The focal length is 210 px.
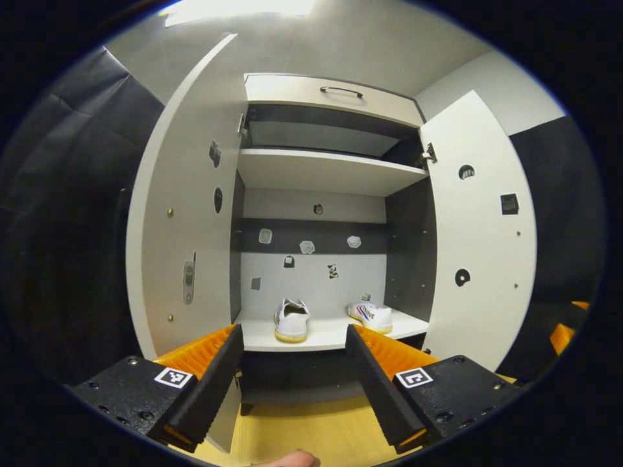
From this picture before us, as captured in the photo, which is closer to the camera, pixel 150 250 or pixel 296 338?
pixel 150 250

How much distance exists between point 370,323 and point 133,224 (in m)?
0.478

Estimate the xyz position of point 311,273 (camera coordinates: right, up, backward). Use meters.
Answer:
(0.002, -0.148, -0.666)

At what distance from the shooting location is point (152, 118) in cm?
57.1

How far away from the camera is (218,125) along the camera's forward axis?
22.2 centimetres

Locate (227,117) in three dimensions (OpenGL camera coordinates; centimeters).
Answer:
(-12.6, 20.6, -25.5)

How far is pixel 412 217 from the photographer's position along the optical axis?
0.564 m

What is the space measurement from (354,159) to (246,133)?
25.4 cm

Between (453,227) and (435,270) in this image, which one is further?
(435,270)

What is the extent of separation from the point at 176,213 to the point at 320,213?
0.566 m

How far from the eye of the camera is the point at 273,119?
47.7 cm

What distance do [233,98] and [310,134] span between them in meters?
0.349

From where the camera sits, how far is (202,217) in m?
0.213

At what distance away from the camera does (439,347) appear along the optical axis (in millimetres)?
344

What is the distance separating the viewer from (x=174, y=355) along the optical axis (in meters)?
0.079

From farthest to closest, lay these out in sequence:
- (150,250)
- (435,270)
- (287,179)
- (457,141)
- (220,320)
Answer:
(287,179) > (435,270) > (457,141) > (220,320) > (150,250)

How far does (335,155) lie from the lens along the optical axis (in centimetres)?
44.4

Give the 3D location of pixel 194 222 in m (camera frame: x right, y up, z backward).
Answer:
(-0.120, 0.013, -0.188)

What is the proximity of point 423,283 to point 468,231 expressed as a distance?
0.217 m

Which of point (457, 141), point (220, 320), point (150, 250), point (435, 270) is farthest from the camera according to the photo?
point (435, 270)

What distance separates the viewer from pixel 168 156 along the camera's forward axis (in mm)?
120

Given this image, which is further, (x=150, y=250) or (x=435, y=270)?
(x=435, y=270)

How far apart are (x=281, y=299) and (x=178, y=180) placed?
1.890 feet
